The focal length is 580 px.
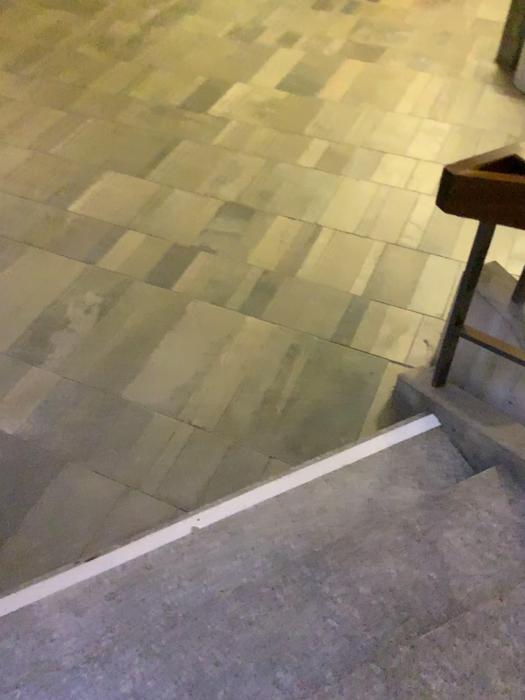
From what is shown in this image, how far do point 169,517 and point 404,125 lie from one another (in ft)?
8.92

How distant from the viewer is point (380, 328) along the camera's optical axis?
8.07ft

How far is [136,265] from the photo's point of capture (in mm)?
2742

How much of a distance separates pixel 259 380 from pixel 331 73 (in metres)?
2.63

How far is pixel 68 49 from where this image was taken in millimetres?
4301

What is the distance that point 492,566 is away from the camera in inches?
58.5

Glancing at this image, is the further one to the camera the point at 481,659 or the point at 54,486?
the point at 54,486

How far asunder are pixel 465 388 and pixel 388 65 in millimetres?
2847

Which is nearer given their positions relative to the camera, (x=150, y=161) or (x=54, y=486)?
(x=54, y=486)

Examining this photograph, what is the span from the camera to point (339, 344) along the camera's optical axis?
2412 mm

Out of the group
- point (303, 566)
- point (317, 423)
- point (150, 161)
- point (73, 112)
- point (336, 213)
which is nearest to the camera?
point (303, 566)

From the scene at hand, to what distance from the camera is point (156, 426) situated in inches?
85.0

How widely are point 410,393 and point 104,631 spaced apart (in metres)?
1.31

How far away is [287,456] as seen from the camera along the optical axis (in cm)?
207

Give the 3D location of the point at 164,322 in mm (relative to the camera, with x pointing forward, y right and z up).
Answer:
(2502, -420, 86)

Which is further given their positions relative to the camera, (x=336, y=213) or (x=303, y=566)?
(x=336, y=213)

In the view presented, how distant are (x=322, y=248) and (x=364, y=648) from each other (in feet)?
6.08

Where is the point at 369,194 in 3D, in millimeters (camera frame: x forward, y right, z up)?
(3064, 570, 785)

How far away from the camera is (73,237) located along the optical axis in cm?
288

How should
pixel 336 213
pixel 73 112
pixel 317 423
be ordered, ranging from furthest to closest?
pixel 73 112, pixel 336 213, pixel 317 423

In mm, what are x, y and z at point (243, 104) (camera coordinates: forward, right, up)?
(3715, -115, 1530)

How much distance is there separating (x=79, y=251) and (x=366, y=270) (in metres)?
1.38

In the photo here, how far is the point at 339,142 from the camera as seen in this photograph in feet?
11.2
